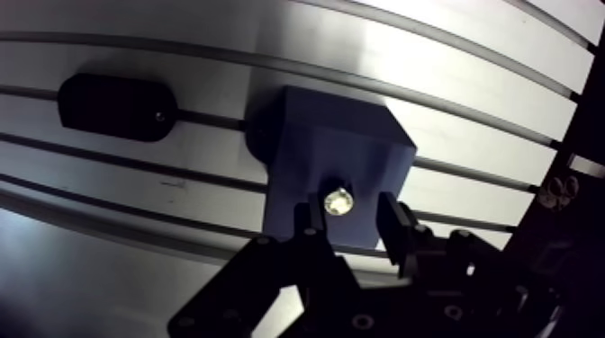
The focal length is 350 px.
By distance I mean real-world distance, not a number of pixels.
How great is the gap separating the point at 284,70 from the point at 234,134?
0.198 ft

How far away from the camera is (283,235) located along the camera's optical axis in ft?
0.670

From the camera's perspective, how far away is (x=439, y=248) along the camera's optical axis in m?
0.119

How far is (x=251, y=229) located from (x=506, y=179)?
0.244 metres

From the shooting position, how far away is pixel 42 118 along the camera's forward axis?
0.796 feet

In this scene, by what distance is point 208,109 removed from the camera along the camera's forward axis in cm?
24.4

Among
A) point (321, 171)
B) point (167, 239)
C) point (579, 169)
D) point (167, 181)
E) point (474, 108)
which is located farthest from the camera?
point (579, 169)

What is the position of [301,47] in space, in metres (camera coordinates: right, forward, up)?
(0.008, 0.221, 0.084)

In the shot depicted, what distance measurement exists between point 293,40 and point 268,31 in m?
0.017

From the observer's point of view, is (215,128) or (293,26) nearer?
(293,26)

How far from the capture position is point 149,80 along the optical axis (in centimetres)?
23.2

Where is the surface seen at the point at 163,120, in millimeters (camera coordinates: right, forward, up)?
(-91, 236, 37)

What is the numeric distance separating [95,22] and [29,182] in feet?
0.611

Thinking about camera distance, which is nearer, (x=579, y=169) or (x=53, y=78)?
(x=53, y=78)

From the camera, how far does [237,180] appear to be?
28.1 centimetres

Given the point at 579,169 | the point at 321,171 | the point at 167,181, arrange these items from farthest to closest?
the point at 579,169 > the point at 167,181 > the point at 321,171

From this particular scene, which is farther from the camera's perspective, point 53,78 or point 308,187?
point 53,78

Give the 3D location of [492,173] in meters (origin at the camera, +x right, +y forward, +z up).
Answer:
(0.179, 0.269, 0.000)

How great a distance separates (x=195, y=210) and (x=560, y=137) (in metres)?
0.343

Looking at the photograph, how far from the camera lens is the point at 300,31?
21.6cm

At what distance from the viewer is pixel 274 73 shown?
231 mm

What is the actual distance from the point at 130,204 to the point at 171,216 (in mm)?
40

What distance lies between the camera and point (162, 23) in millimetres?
211
